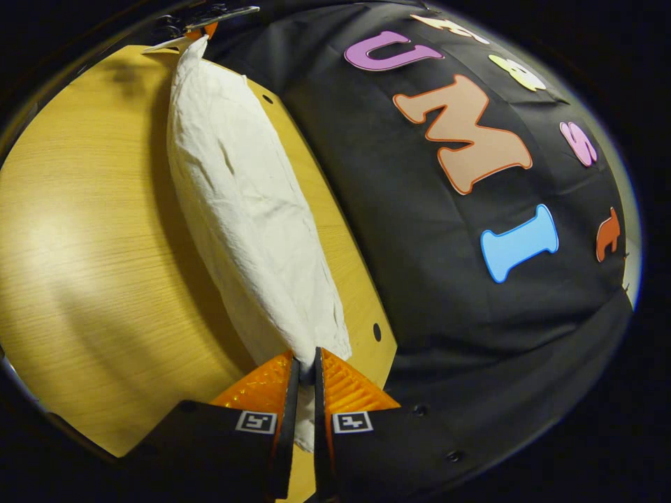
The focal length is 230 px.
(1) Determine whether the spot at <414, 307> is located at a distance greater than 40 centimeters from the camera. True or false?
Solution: true
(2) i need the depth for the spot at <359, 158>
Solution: roughly 0.589 meters
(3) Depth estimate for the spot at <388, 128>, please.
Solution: roughly 0.524 meters
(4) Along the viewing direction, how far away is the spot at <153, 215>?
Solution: roughly 0.146 meters
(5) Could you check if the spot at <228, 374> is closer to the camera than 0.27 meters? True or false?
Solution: true
